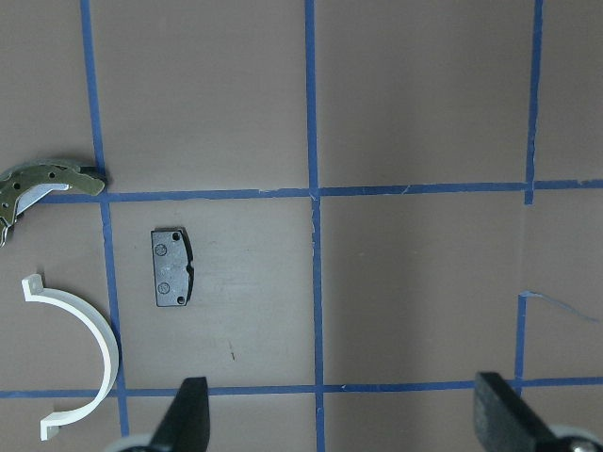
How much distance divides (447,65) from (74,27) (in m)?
0.40

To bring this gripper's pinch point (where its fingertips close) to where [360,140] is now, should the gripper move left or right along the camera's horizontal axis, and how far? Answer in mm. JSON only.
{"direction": "right", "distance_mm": 49}

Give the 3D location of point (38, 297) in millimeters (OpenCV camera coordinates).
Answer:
(-297, 80, 482)

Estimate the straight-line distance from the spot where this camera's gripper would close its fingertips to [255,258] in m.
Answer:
0.35

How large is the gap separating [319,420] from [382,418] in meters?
0.08

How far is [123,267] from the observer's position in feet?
1.65

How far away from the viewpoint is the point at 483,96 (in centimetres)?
47.4

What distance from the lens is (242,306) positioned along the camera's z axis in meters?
0.51

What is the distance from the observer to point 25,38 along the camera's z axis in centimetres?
46.3

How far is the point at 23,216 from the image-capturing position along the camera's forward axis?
494mm

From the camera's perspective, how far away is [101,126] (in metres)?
0.48

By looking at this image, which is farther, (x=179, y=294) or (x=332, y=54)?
(x=179, y=294)

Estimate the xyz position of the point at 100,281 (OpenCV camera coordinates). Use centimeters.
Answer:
(-23.8, 6.5, 50.6)

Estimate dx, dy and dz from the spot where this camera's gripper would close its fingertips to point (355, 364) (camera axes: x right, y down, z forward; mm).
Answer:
(48, 109, 362)

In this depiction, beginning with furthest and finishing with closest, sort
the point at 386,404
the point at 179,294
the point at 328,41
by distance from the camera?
the point at 386,404 → the point at 179,294 → the point at 328,41

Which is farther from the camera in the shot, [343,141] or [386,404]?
[386,404]

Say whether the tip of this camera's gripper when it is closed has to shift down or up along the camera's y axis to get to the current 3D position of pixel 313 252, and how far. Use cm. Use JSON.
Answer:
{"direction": "up", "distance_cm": 2.7}

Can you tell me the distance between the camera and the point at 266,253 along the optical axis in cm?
50.1

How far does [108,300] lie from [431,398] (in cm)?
40.3

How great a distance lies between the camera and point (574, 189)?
49.1 cm

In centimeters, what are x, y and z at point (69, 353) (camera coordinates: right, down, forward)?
(-28.2, 15.4, 51.9)

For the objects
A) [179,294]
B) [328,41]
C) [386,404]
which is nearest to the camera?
[328,41]

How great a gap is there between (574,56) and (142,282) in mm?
541

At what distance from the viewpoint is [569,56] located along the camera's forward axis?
468mm

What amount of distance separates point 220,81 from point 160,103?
6.9 centimetres

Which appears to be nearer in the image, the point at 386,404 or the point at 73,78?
the point at 73,78

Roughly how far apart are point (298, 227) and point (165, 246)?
150 mm
